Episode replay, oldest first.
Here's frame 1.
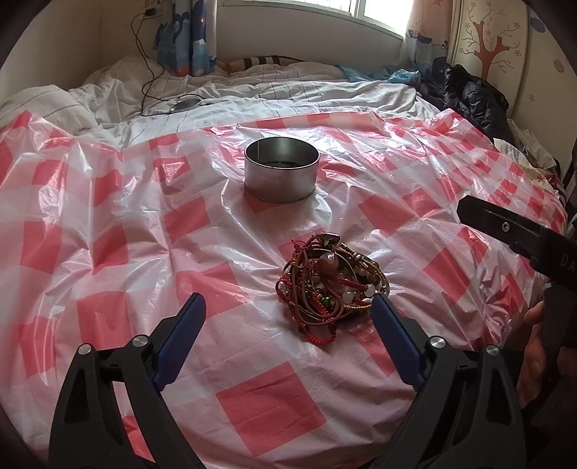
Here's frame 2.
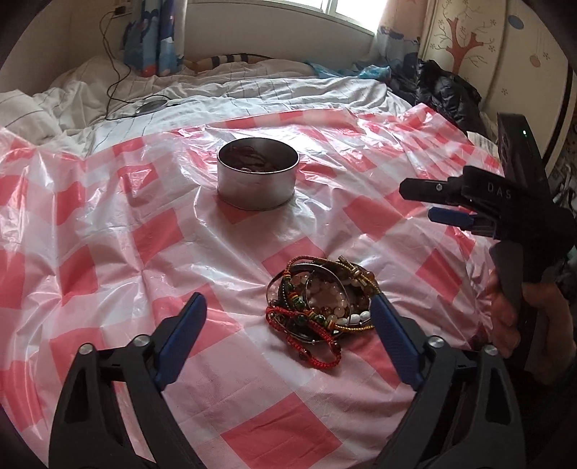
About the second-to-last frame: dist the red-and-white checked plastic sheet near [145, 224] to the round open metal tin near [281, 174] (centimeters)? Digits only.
17.2

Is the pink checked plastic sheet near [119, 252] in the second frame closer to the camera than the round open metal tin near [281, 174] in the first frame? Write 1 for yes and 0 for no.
1

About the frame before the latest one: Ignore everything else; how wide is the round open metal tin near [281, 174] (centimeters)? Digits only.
9.0

